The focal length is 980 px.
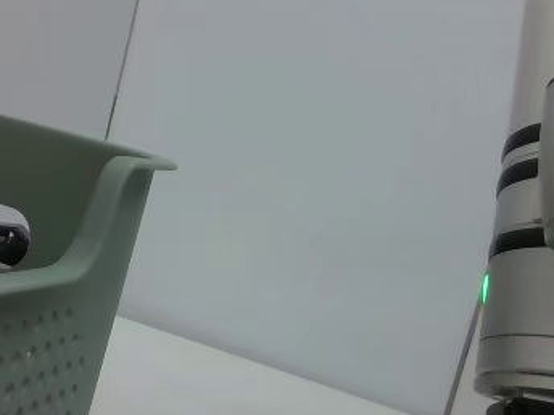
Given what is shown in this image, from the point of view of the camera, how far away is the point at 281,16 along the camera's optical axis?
90.4cm

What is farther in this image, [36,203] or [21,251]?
[21,251]

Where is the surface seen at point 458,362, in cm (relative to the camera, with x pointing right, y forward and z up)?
(15.4, 85.4, -13.4)

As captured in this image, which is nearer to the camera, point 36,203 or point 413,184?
point 36,203

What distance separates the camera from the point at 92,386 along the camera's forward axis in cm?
35.2

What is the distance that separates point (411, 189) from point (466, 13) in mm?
153

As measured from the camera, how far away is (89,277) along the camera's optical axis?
1.032 ft

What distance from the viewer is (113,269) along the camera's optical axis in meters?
0.334

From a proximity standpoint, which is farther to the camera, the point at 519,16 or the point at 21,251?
the point at 519,16

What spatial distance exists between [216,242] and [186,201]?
50 millimetres

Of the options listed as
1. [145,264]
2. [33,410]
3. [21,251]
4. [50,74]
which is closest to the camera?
[33,410]

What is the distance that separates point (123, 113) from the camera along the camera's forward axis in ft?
3.129

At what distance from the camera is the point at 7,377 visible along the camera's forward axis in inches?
11.05

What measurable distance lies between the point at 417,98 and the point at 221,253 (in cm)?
22.7

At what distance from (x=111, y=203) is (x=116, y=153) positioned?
83 mm

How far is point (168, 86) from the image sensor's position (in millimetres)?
939

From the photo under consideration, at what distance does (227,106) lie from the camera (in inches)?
36.22

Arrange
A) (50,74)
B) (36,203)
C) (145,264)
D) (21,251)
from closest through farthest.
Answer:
(36,203) → (21,251) → (50,74) → (145,264)

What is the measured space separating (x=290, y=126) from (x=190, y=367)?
24.0cm

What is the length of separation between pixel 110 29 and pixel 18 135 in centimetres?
52.2

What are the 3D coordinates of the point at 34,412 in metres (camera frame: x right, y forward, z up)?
(-0.077, 0.307, -0.066)

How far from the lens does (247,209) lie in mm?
914

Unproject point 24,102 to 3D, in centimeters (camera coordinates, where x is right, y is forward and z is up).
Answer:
(-20.5, 79.1, 8.6)
